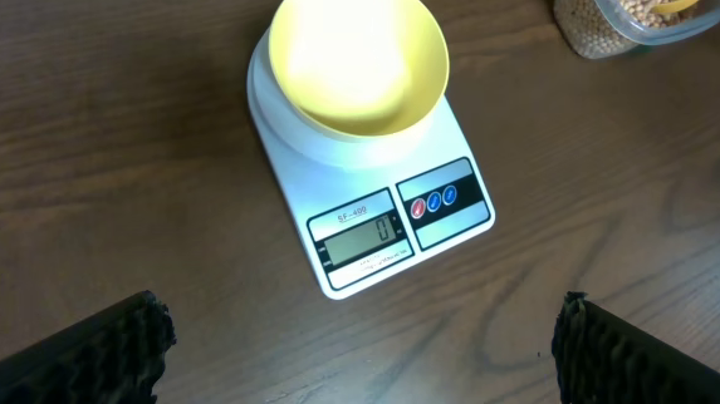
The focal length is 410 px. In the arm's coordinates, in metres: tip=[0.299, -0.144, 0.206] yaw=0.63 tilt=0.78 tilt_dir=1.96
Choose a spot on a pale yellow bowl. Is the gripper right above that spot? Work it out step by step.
Pale yellow bowl: pixel (358, 52)
Spot straight below the gripper: (296, 309)
Gap right in the picture ≈ 0.032 m
Gap up in the picture ≈ 0.183 m
Picture right, in the arm's axes = (cos(yaw), sin(yaw)) = (cos(0.63), sin(0.63)) = (0.808, 0.589)
Picture up, in the arm's axes = (-sin(yaw), cos(yaw)) = (-0.589, 0.808)
Move = gap right * picture right + gap up * picture up = 0.032 * (0.808, 0.589) + 0.183 * (-0.589, 0.808) = (-0.082, 0.167) m
Target = tip + move = (0.299, -0.144) + (-0.082, 0.167) = (0.217, 0.023) m
Distance to move = sqrt((-0.082)^2 + 0.167^2) = 0.186 m
Lined up (within 0.02 m)? 0.186 >= 0.02, so no
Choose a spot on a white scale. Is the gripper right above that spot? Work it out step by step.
White scale: pixel (388, 222)
Spot straight below the gripper: (296, 309)
Gap right in the picture ≈ 0.063 m
Gap up in the picture ≈ 0.063 m
Picture right, in the arm's axes = (cos(yaw), sin(yaw)) = (cos(0.63), sin(0.63)) = (0.808, 0.589)
Picture up, in the arm's axes = (-sin(yaw), cos(yaw)) = (-0.589, 0.808)
Move = gap right * picture right + gap up * picture up = 0.063 * (0.808, 0.589) + 0.063 * (-0.589, 0.808) = (0.014, 0.088) m
Target = tip + move = (0.299, -0.144) + (0.014, 0.088) = (0.313, -0.056) m
Distance to move = sqrt(0.014^2 + 0.088^2) = 0.089 m
Lined up (within 0.02 m)? 0.089 >= 0.02, so no
